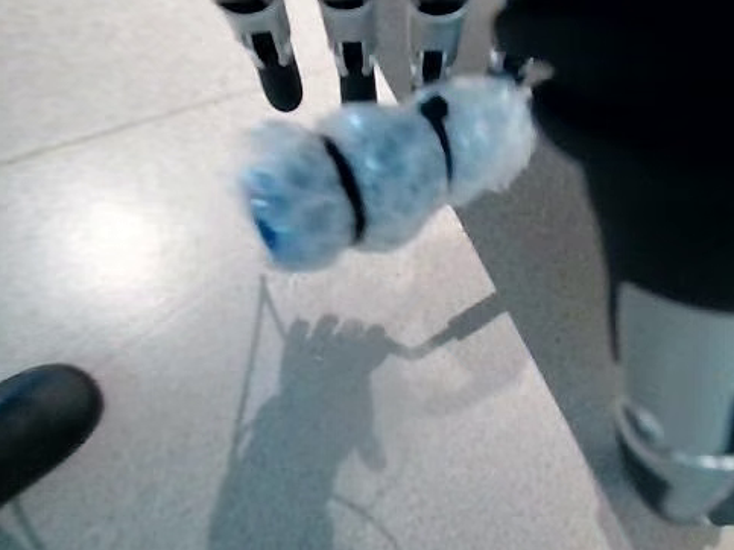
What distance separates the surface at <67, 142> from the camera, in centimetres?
approx. 44.1 centimetres
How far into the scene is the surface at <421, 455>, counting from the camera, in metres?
approx. 0.452 metres
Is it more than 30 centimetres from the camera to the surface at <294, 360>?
yes
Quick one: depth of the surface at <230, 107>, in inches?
approx. 19.1 inches
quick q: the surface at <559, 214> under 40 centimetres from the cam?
no
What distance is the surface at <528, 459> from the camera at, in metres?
approx. 0.479 metres
